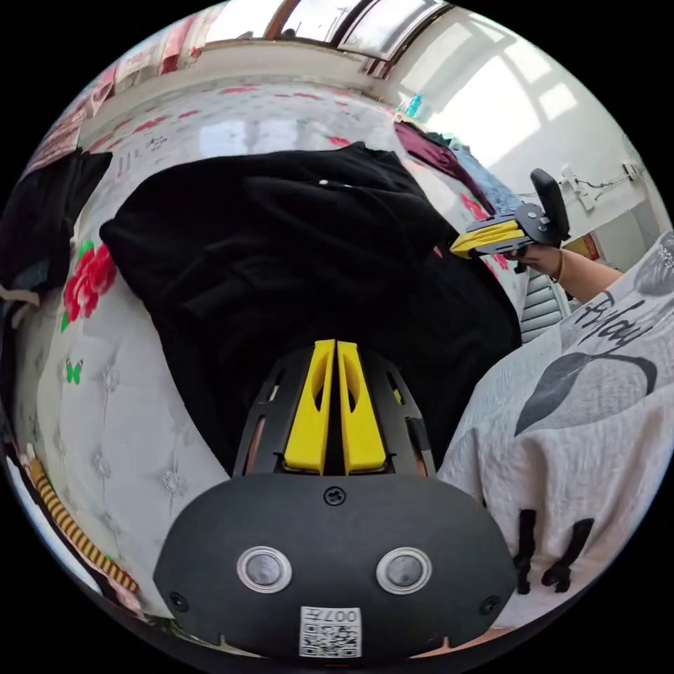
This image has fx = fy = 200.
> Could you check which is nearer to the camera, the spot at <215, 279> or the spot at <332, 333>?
spot at <215, 279>
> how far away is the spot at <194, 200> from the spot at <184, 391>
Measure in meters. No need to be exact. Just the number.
0.21
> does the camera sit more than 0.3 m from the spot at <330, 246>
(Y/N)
N
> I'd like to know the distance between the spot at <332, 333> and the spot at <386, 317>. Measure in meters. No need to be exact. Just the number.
0.07
